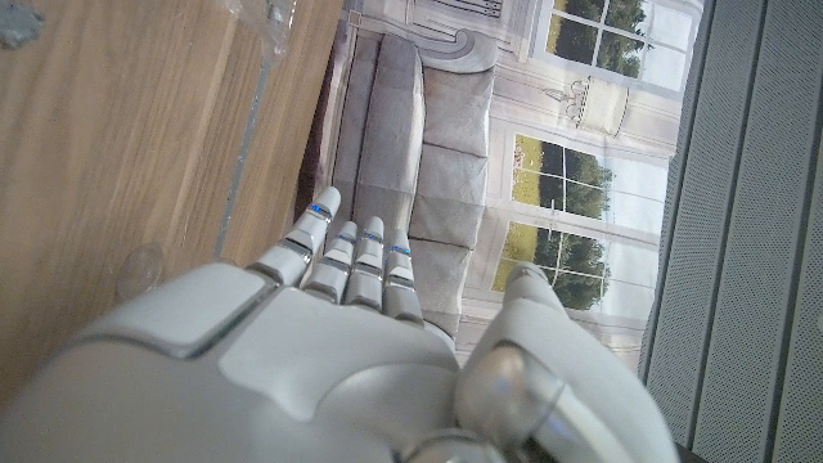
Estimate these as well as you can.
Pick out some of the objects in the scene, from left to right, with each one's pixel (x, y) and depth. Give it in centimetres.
1. clear plastic piece: [142, 270]; 21.4 cm
2. grey perforated panel: [678, 351]; 129.8 cm

